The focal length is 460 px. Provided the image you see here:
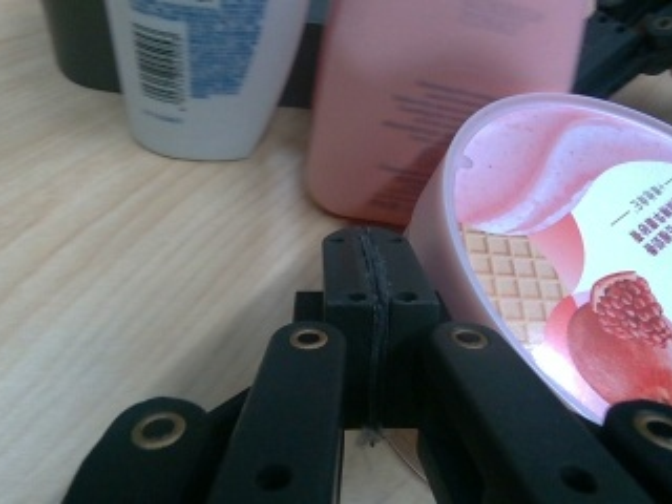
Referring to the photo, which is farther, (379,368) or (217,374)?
(217,374)

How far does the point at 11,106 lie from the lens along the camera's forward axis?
0.169 metres

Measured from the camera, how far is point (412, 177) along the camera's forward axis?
14.9cm

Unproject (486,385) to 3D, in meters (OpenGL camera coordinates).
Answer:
(0.020, -0.018, -0.063)

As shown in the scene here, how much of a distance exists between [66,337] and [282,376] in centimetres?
9.5

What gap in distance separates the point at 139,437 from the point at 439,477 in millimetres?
46

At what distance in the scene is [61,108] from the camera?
0.573ft

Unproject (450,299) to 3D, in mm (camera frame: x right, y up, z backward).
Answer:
(23, -9, -92)

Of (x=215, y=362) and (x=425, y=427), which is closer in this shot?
(x=425, y=427)

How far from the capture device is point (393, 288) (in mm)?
83

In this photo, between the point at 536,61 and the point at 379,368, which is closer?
the point at 379,368

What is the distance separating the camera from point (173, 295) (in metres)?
0.142

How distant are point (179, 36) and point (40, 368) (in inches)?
4.01

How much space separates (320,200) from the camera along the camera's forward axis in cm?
16.4

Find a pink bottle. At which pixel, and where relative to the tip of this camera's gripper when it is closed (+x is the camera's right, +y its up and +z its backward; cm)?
(431,95), offset (2.0, 4.9, -0.9)

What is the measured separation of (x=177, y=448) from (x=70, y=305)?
0.327 feet

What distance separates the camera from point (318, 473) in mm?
49

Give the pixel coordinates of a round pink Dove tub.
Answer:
[610,292]

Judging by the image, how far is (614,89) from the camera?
0.164 metres
